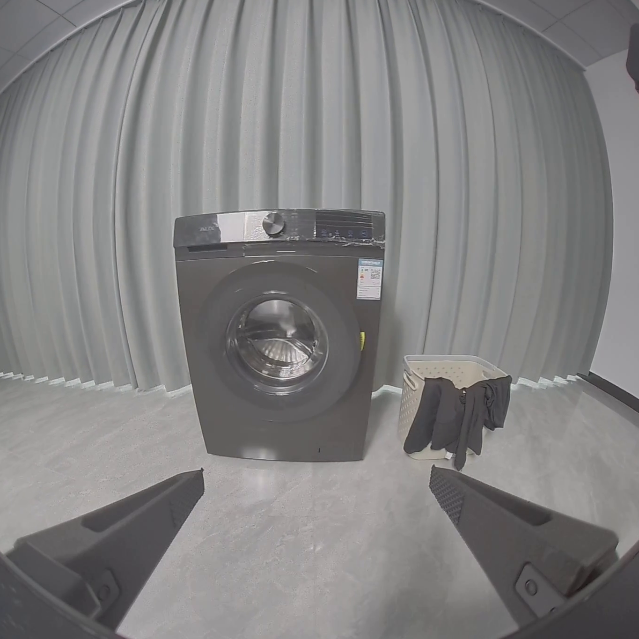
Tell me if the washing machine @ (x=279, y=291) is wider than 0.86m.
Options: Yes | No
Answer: No
